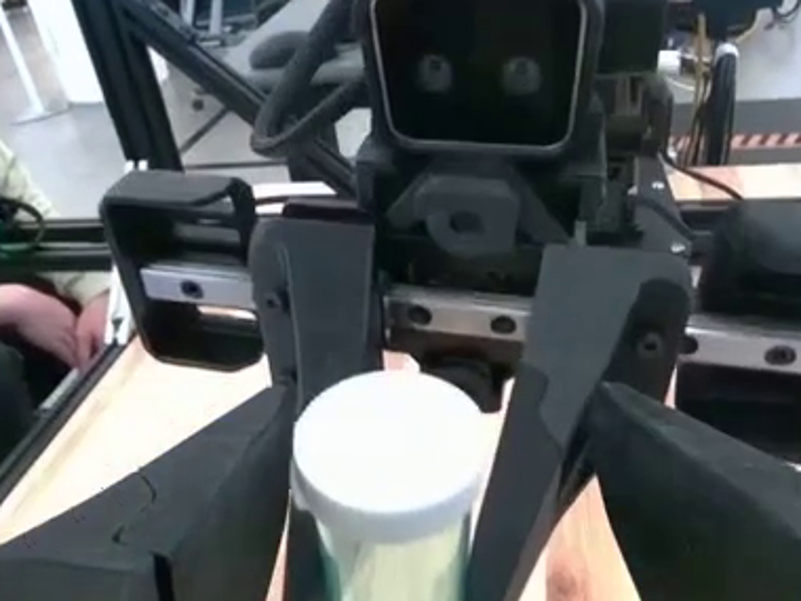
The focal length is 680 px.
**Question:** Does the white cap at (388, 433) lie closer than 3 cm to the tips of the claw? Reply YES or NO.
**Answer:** YES

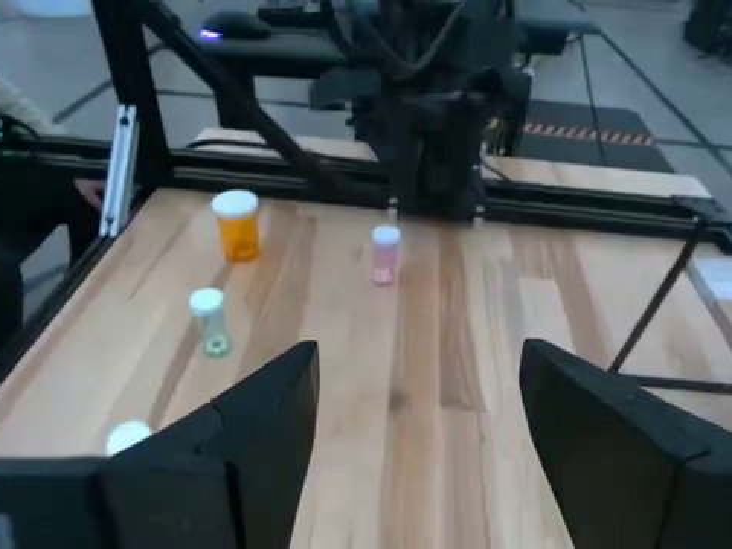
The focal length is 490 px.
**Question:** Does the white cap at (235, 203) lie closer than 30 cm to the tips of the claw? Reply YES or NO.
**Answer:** NO

